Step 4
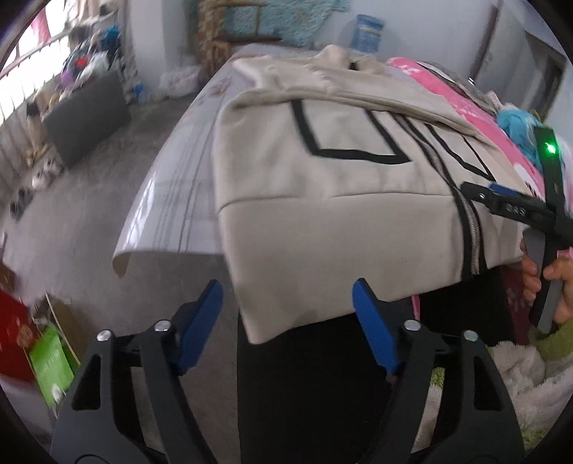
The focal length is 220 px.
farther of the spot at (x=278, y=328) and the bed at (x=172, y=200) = bed at (x=172, y=200)
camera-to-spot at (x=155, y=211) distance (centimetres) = 14.5
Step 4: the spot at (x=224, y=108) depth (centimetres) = 20.5
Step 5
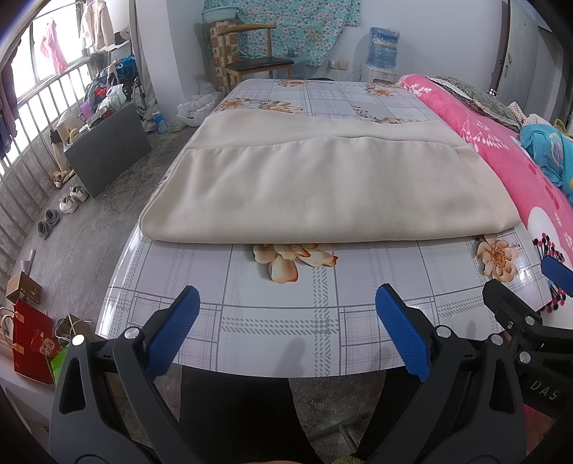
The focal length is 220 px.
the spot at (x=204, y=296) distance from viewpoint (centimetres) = 18.7
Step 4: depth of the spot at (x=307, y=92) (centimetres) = 26.3
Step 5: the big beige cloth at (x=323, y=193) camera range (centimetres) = 22.1
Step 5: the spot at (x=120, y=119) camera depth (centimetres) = 93.6
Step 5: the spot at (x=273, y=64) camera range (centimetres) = 114.0
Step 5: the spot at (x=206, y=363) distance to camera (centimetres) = 15.0
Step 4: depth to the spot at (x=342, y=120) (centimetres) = 24.4
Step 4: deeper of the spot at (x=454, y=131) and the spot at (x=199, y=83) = spot at (x=199, y=83)
